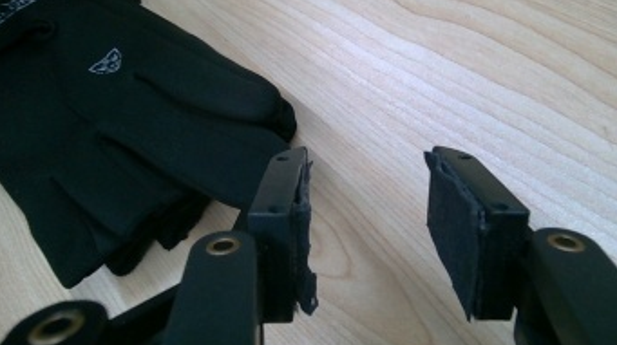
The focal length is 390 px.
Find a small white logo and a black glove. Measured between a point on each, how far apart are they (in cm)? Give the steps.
Small white logo: pixel (105, 65), depth ≈ 16.2 cm
Black glove: pixel (122, 127), depth ≈ 14.8 cm
Difference across the image ≈ 3.1 cm
Depth difference = 16.2 − 14.8 = 1.4 cm
Distance = √(difference across the image² + depth difference²) = √(3.1² + 1.4²) = 3.4 cm
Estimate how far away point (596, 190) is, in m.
0.140
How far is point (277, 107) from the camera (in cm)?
15.3
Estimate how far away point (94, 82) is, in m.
0.160
